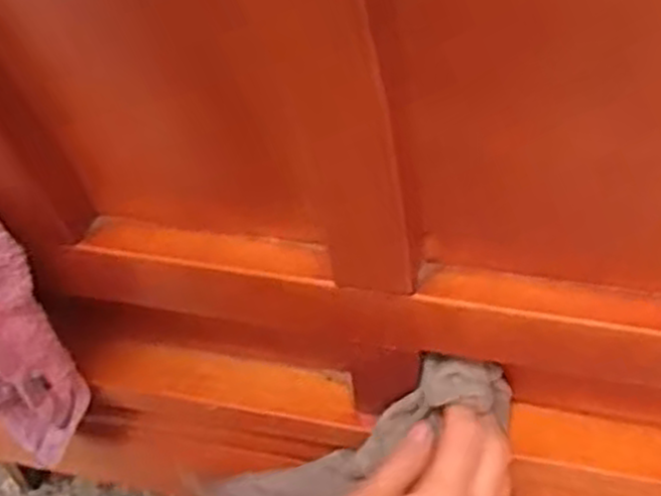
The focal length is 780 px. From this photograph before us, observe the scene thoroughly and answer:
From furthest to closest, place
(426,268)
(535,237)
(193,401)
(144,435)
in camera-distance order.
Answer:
1. (144,435)
2. (193,401)
3. (426,268)
4. (535,237)

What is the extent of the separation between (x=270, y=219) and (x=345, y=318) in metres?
0.063

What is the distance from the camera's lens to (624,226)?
1.042 ft

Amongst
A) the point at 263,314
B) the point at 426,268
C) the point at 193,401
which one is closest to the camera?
the point at 426,268

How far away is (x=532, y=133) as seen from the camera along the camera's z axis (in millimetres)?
304

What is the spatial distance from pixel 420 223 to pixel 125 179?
151 millimetres

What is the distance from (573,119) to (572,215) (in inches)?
1.95

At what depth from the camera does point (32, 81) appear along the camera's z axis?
0.376m

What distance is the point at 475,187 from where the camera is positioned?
0.336m

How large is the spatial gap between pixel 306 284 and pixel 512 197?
11.3cm

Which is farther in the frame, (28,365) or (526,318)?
(28,365)

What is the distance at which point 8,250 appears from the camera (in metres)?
0.406

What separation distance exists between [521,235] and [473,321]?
0.050 m

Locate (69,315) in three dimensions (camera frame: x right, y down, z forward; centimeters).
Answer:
(-15.3, 4.1, 49.6)

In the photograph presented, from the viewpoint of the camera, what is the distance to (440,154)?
32.9cm

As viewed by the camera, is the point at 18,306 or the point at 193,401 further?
the point at 193,401

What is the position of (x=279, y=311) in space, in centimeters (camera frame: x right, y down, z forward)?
(-2.5, 3.3, 41.4)

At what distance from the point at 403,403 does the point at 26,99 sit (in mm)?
240

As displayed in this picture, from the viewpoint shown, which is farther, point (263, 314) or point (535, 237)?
point (263, 314)

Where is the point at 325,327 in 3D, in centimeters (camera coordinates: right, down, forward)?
(-0.2, 4.2, 41.1)

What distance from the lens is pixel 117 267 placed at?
1.383ft

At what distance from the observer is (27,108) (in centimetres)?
38.3

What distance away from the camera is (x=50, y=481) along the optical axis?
0.875m
